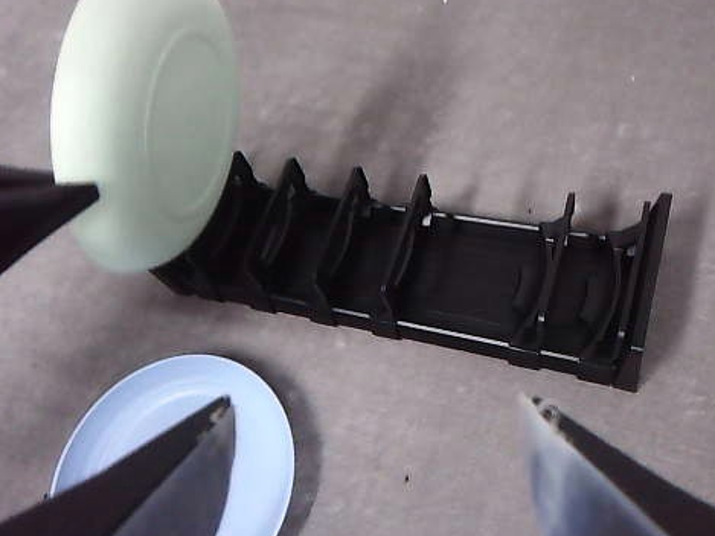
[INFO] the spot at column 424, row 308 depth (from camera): 21.6 inches
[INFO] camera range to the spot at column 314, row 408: 21.5 inches
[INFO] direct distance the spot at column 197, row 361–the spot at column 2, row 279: 10.5 inches
